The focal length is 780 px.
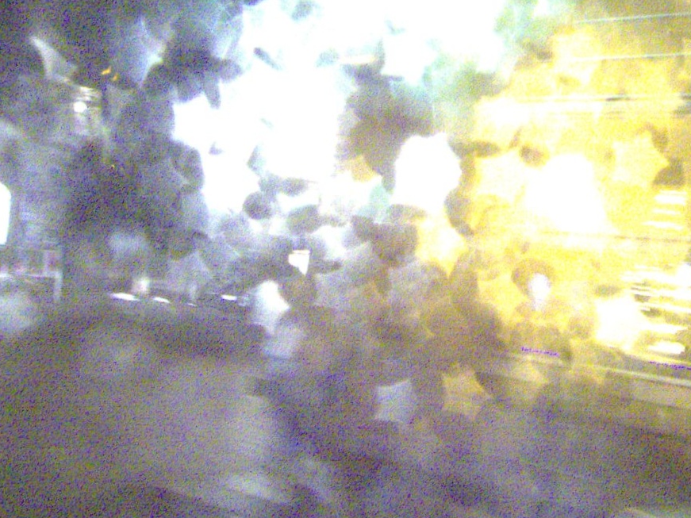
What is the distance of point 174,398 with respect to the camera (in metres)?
7.75

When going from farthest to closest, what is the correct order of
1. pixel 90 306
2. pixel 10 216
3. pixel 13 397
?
pixel 10 216 → pixel 90 306 → pixel 13 397

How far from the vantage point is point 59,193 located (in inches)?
1040

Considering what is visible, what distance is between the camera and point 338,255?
506 cm

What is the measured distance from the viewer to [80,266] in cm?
3172

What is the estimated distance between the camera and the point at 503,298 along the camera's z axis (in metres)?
6.16

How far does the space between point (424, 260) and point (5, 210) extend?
2853cm

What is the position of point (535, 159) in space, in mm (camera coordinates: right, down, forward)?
(1512, -764, 6177)

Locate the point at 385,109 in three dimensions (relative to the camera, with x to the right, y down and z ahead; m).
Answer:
(0.33, -1.15, 6.37)

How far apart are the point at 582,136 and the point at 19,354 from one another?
24.5 feet

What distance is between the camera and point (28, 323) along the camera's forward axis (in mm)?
14728

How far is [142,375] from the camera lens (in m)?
8.94

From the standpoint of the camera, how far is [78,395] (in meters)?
7.42

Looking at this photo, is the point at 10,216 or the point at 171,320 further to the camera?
the point at 10,216

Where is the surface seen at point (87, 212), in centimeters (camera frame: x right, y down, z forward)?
(-1018, -174, 3201)

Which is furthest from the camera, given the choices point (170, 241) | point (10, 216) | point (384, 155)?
point (170, 241)

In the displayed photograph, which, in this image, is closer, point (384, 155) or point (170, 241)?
point (384, 155)

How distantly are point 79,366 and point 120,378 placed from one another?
3.15ft

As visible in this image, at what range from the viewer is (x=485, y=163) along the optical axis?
5.95m

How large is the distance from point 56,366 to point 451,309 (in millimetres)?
5289

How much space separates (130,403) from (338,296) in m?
3.08

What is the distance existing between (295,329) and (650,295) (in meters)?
2.46

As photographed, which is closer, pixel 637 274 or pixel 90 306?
pixel 637 274
